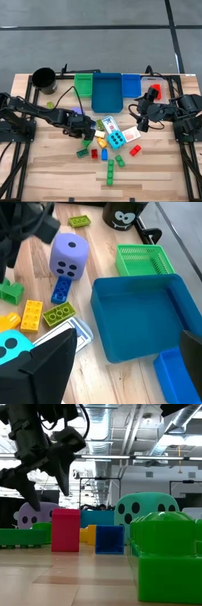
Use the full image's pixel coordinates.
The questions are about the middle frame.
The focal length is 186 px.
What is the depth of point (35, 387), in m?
0.061
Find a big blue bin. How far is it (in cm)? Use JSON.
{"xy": [142, 318], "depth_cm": 48.0}
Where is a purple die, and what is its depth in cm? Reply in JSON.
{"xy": [69, 254], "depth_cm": 39.6}
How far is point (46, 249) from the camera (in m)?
0.487
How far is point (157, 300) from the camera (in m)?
0.525
